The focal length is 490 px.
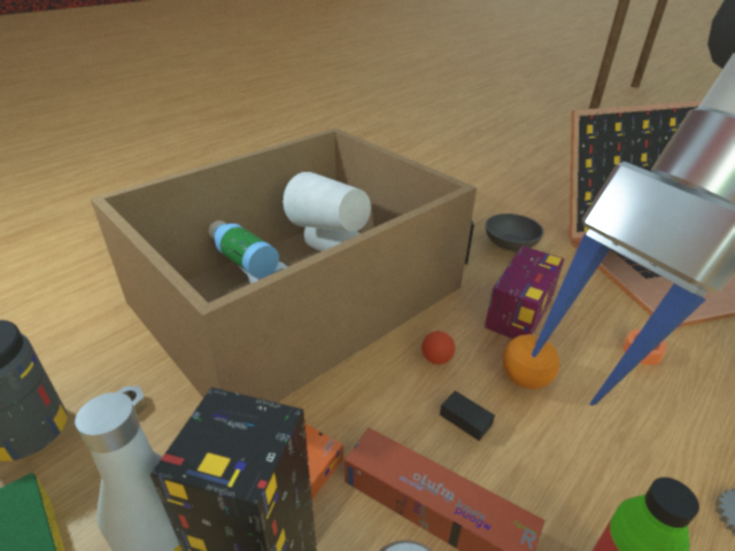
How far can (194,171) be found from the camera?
0.692m

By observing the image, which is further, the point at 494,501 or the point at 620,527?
the point at 494,501

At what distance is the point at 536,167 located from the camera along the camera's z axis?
1142 mm

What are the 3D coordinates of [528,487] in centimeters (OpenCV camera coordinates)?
(16.3, 21.4, 49.9)

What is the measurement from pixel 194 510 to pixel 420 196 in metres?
0.542

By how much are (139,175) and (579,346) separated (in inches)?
36.78

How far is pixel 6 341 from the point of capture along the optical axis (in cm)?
46.7

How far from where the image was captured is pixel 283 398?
1.919 feet

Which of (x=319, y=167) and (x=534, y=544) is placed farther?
(x=319, y=167)

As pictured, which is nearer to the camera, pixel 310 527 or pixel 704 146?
pixel 704 146

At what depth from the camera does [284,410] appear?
1.060ft

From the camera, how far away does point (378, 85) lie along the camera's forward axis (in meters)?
1.666

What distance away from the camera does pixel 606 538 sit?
1.258 ft

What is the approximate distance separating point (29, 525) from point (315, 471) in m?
0.246

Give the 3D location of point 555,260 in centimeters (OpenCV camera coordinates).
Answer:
(26.7, -2.2, 70.3)

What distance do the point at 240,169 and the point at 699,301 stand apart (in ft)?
1.969

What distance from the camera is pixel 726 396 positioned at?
23.57 inches
